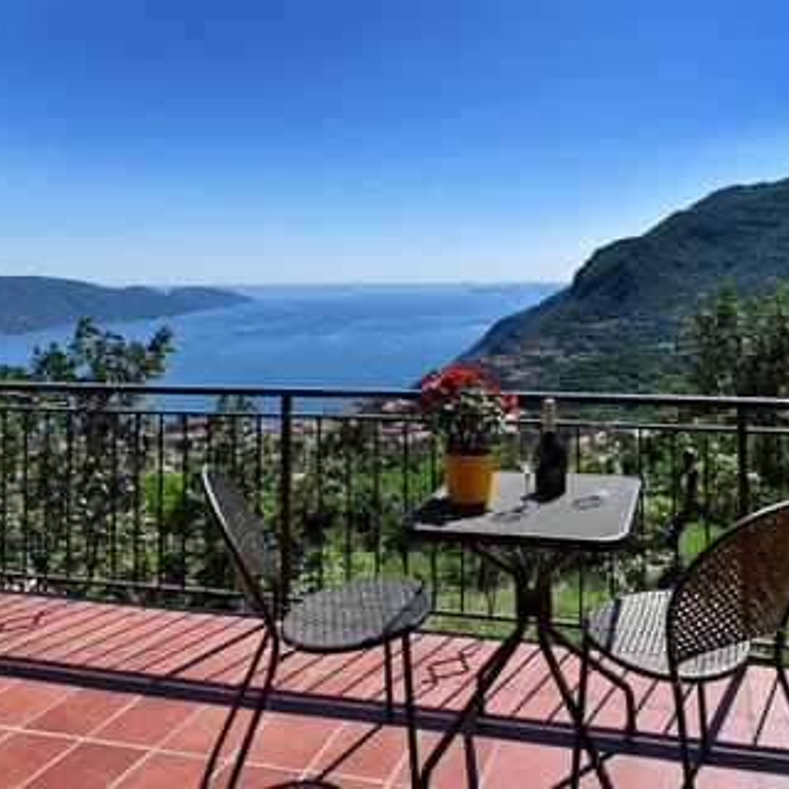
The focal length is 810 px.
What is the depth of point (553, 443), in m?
2.338
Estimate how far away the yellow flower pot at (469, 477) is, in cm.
221.7
